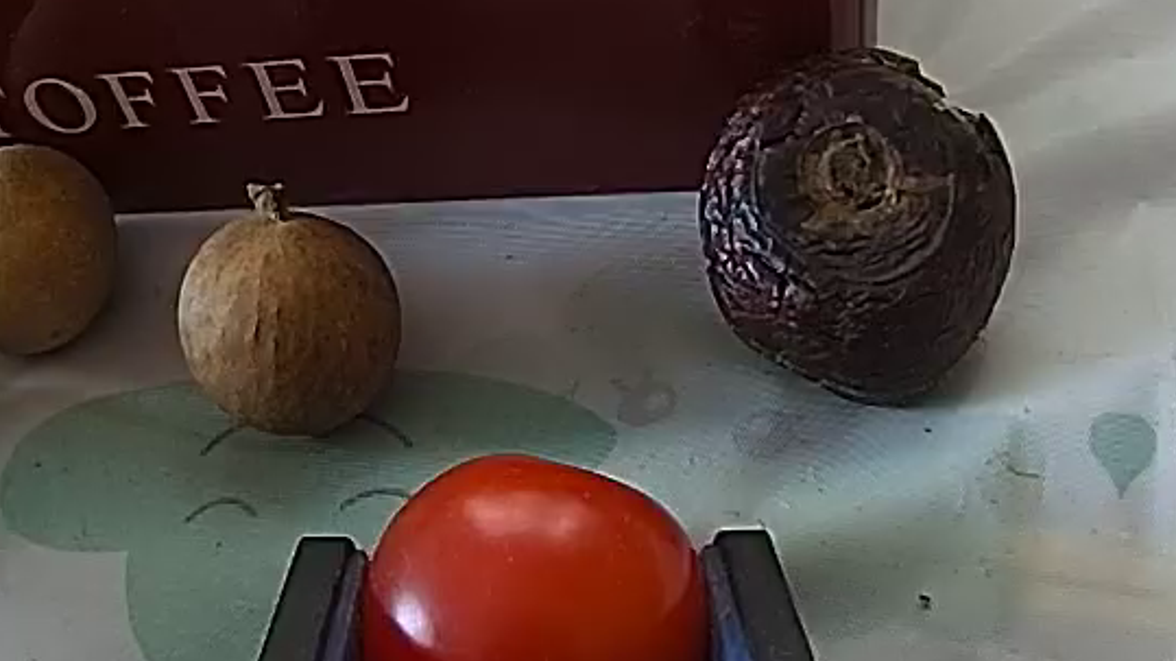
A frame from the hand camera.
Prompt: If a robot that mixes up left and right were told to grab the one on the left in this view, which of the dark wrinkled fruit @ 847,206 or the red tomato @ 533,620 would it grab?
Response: The dark wrinkled fruit

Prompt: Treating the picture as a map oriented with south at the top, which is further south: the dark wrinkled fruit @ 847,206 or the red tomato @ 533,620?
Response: The dark wrinkled fruit

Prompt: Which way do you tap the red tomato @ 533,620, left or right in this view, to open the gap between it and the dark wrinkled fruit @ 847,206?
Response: Left

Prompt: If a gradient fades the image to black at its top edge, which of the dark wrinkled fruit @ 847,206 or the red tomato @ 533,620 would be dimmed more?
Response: The dark wrinkled fruit

